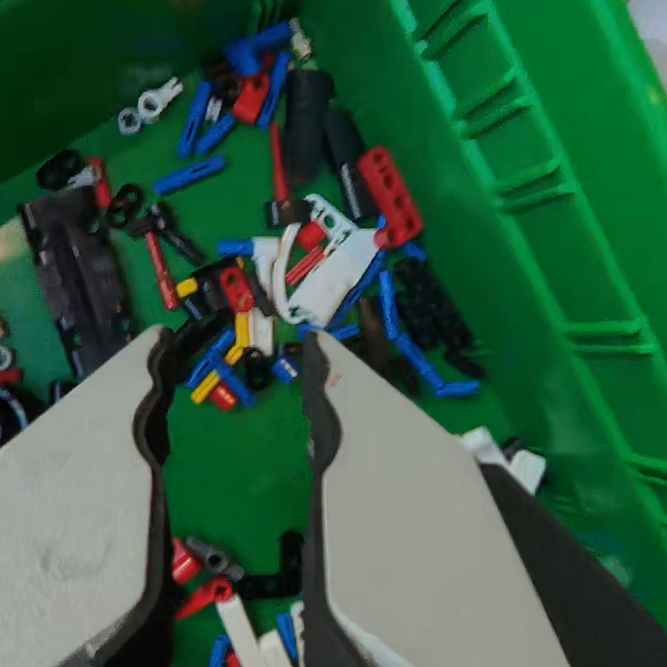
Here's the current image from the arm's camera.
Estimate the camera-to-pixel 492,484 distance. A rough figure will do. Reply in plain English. The camera is 9 centimetres from pixel 492,484.
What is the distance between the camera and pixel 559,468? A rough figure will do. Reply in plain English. Approximately 24 centimetres.
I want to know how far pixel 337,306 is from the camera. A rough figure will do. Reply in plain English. It's 22 centimetres away.
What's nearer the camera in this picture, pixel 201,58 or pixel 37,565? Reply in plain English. That's pixel 37,565.
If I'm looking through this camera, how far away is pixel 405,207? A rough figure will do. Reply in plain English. That's 22 centimetres.
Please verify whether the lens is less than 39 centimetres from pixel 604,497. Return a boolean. true
